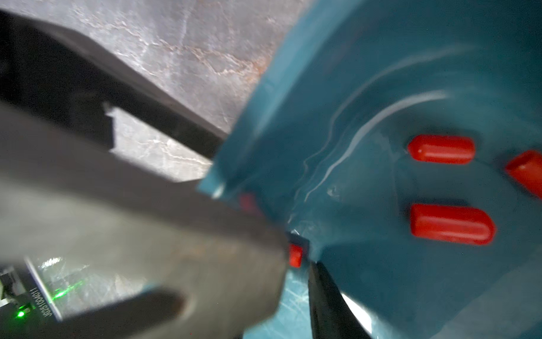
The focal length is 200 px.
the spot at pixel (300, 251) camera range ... 9.9cm
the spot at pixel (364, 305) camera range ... 9.4cm
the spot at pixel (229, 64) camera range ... 11.1cm
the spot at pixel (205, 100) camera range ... 12.1cm
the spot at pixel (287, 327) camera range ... 11.2cm
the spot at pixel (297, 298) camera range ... 10.8cm
